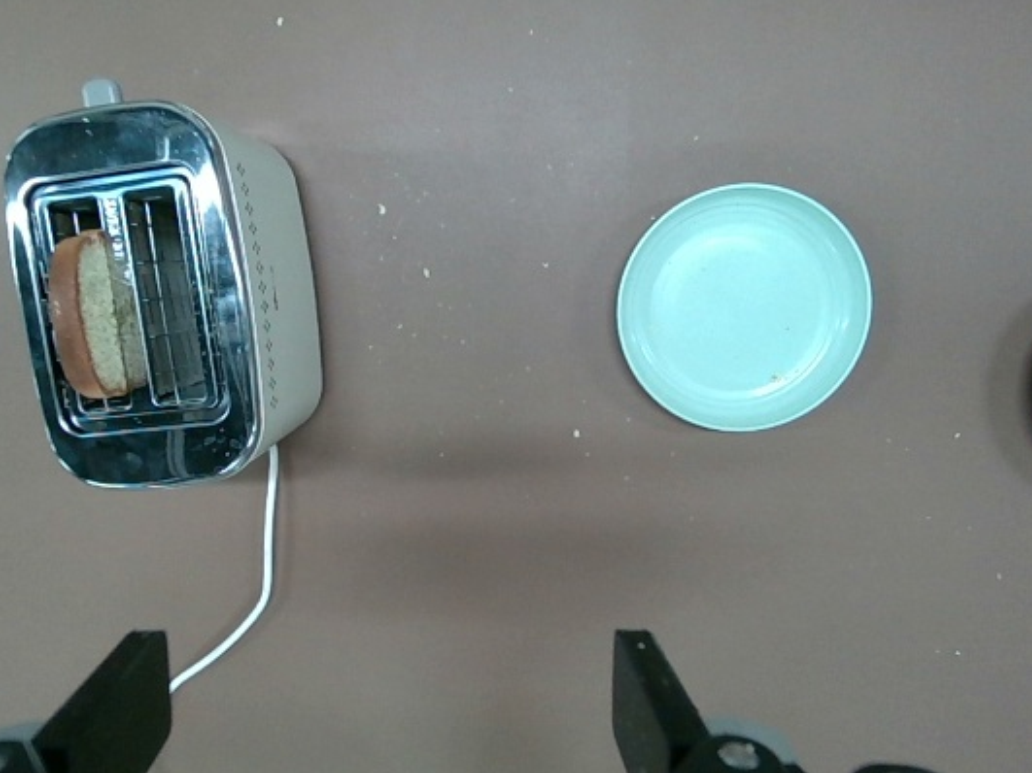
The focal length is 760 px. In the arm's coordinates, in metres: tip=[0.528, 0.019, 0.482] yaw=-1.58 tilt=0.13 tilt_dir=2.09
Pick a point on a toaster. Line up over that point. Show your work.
Toaster: pixel (195, 206)
Where the gripper would land: (496, 345)
Error right in the image: about -0.177 m
Error up in the image: about 0.113 m
Image right, in the arm's axes = (cos(yaw), sin(yaw)) = (cos(-1.58), sin(-1.58)) = (-0.009, -1.000)
Image up, in the arm's axes = (-sin(yaw), cos(yaw)) = (1.000, -0.009)
Move = error right * image right + error up * image up = -0.177 * (-0.009, -1.000) + 0.113 * (1.000, -0.009) = (0.115, 0.176) m
Target = tip + move = (0.528, 0.019) + (0.115, 0.176) = (0.643, 0.195) m
Distance to move = sqrt(0.115^2 + 0.176^2) = 0.210 m
Lined up already (within 0.02 m)? 0.210 >= 0.02, so no
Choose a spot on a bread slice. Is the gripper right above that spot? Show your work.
Bread slice: pixel (100, 352)
Where the gripper would land: (496, 345)
Error right in the image: about -0.226 m
Error up in the image: about 0.027 m
Image right, in the arm's axes = (cos(yaw), sin(yaw)) = (cos(-1.58), sin(-1.58)) = (-0.009, -1.000)
Image up, in the arm's axes = (-sin(yaw), cos(yaw)) = (1.000, -0.009)
Move = error right * image right + error up * image up = -0.226 * (-0.009, -1.000) + 0.027 * (1.000, -0.009) = (0.029, 0.226) m
Target = tip + move = (0.528, 0.019) + (0.029, 0.226) = (0.557, 0.245) m
Distance to move = sqrt(0.029^2 + 0.226^2) = 0.228 m
Lined up (within 0.02 m)? 0.228 >= 0.02, so no
